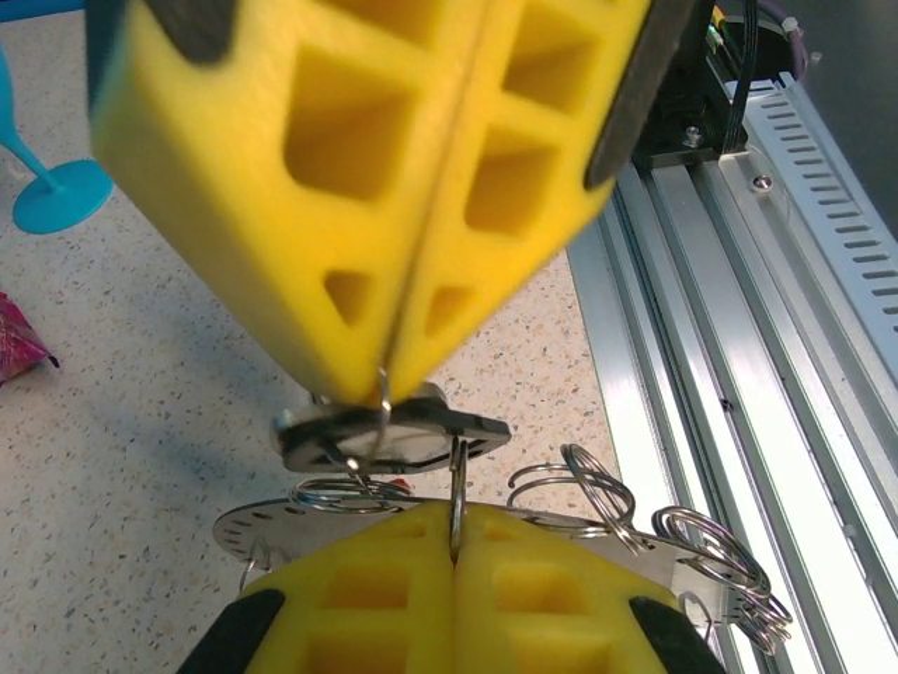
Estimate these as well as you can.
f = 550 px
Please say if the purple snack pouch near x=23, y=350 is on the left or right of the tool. Left.
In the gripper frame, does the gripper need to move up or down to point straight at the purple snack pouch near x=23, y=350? Down.
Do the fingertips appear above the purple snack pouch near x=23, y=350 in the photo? No.
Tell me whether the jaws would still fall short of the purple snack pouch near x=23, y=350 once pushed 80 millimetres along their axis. Yes.
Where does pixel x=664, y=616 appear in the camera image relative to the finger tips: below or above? Below.
